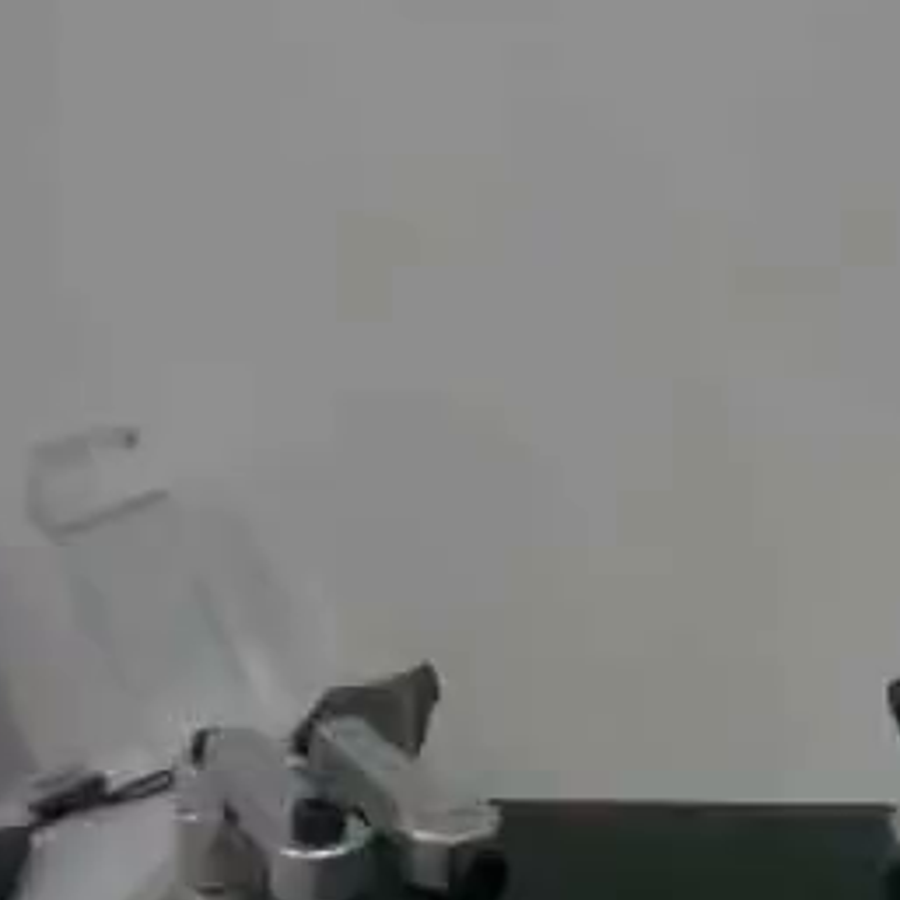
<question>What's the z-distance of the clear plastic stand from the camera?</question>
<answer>about 69.2 cm</answer>
